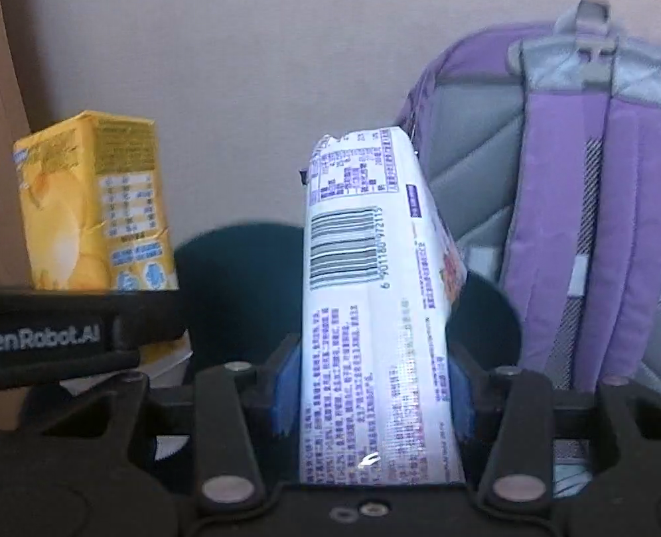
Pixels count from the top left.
Between the surface at (627, 439) and the surface at (470, 242), which is further from where the shot was taken?
=> the surface at (470, 242)
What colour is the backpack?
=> The backpack is purple and grey.
What is the Euclidean distance between the dark teal bin at (227, 285) and the surface at (70, 266) in meters?
=> 0.194 metres
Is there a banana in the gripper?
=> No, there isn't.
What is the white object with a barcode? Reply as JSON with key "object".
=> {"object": "packaged product in a white wrapper with purple print"}
In this picture, how far from the camera is the dark teal bin at (227, 285) in meters?
=> 0.348 metres
